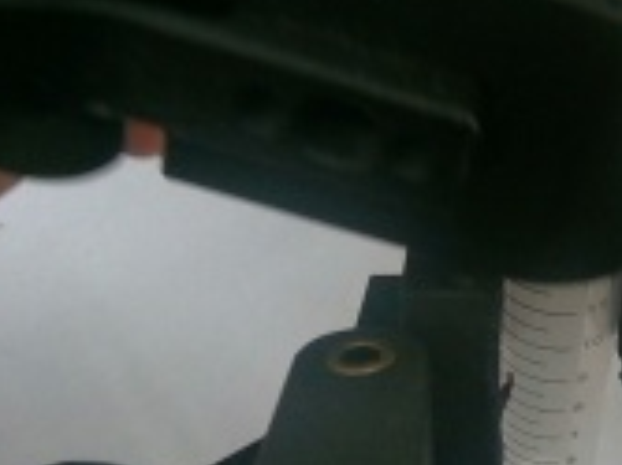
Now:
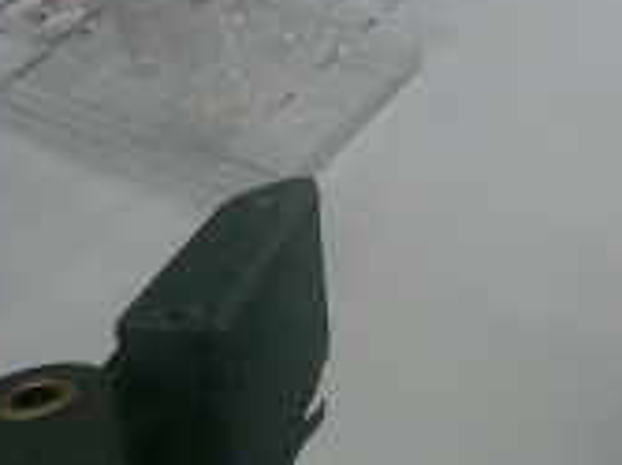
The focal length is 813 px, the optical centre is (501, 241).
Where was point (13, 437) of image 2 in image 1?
on the gripper
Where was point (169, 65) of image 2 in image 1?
out of view
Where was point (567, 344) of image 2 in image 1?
out of view
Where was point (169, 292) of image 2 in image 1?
on the gripper
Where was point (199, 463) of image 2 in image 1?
on the gripper
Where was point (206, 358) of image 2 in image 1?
on the gripper
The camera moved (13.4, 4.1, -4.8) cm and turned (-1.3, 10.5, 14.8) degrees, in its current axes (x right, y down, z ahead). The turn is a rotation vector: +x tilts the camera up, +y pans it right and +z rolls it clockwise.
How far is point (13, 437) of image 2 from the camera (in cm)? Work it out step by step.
Match in image 1: it moves with the camera, so can't triangulate
Depth ≈ 6.4 cm
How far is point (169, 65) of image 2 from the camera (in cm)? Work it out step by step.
Match in image 1: out of view, so can't triangulate
Depth ≈ 26.1 cm
